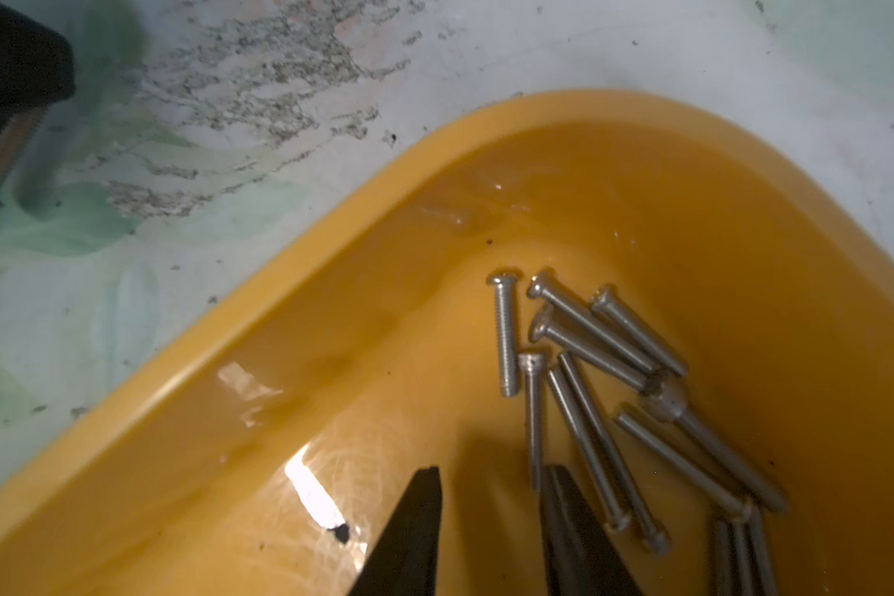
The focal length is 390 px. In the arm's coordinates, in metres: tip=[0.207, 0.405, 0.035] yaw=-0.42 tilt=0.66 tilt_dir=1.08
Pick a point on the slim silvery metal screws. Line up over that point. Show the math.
Slim silvery metal screws: at (584, 395)
Spot straight below the gripper: (479, 461)
Offset right in the picture ≈ 0.030 m
Offset up in the picture ≈ 0.018 m
Picture right, in the arm's axes = (cos(yaw), sin(yaw)) = (cos(-0.42), sin(-0.42)) = (0.913, -0.408)
Picture up, in the arm's axes = (-sin(yaw), cos(yaw)) = (0.408, 0.913)
Move = offset right × picture right + offset up × picture up = 0.030 × (0.913, -0.408) + 0.018 × (0.408, 0.913) = (0.035, 0.004) m
New position = tip + move = (0.207, 0.405) + (0.035, 0.004) = (0.242, 0.409) m
Distance to move = √(0.035² + 0.004²) = 0.035 m
Lined up already (within 0.02 m)? 0.035 ≥ 0.02, so no
